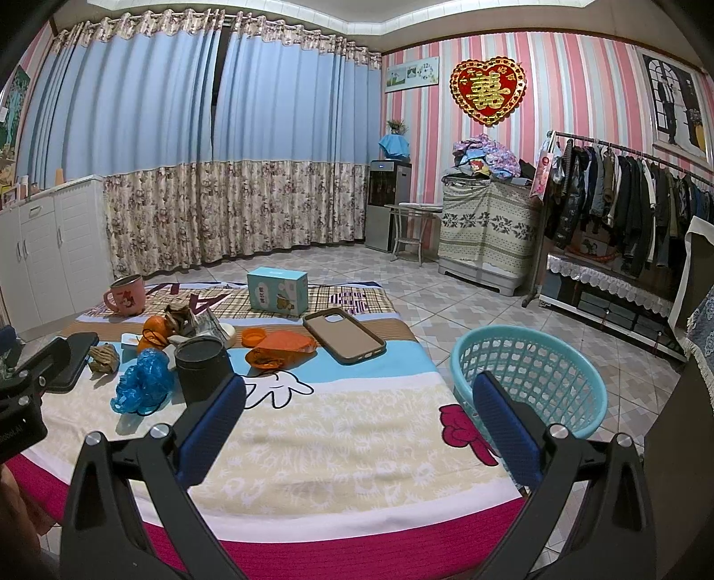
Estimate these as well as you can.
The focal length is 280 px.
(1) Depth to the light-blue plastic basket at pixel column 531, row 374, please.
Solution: 0.4 m
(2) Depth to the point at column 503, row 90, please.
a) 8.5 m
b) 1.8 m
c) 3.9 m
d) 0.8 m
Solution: b
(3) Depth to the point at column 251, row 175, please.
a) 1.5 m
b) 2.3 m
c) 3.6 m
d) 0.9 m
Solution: b
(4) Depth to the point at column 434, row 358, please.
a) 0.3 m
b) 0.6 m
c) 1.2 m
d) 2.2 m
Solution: c
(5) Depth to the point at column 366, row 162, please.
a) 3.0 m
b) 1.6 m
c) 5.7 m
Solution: a
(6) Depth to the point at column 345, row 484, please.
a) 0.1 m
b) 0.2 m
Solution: b
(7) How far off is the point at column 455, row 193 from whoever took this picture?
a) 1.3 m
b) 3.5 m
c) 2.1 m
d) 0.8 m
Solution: c
